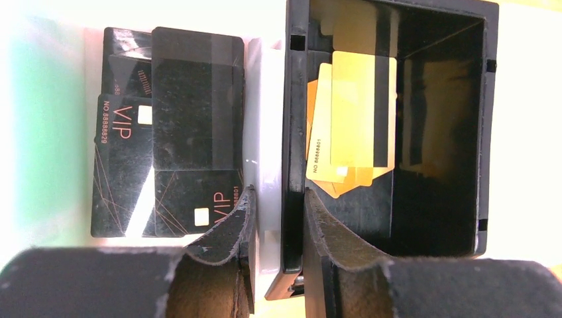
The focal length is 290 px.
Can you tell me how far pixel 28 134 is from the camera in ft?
0.568

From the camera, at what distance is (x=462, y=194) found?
169 millimetres

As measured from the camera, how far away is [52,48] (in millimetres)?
182

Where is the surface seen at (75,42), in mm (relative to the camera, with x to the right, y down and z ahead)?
(-143, -81, 192)

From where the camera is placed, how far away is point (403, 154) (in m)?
0.211

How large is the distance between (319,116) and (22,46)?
187 millimetres

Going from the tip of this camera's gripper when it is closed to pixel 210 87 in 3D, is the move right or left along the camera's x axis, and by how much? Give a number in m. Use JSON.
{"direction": "left", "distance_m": 0.052}

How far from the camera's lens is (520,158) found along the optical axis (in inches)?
10.62

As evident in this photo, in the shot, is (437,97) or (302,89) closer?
(302,89)

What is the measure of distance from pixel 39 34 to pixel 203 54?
0.325ft

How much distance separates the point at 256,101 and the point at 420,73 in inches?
4.83

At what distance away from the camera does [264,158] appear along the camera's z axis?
0.438ft

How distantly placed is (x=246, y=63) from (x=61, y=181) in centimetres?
14.8

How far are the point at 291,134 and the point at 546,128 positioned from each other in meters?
0.290

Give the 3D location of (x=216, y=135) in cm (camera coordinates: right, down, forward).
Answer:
(-4.9, -1.9, 20.3)

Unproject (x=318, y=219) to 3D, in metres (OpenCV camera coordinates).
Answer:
(0.011, 0.020, 0.100)

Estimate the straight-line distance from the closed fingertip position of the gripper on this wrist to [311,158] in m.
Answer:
0.059

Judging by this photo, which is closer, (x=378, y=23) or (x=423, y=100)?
(x=378, y=23)

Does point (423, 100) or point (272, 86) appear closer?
point (272, 86)

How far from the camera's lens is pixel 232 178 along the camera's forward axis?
20.3 centimetres

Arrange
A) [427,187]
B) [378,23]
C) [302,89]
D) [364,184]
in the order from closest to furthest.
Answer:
[302,89], [378,23], [427,187], [364,184]

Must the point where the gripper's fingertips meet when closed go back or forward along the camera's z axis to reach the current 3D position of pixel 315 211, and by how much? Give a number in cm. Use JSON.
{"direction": "back", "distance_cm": 4.1}

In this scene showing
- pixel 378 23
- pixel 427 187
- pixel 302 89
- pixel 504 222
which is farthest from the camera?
pixel 504 222

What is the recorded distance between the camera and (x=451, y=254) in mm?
170

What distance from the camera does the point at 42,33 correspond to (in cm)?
17.8

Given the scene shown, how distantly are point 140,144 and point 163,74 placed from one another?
5.0 centimetres

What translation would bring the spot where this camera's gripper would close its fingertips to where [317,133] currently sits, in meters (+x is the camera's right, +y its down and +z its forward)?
(0.023, -0.037, 0.054)
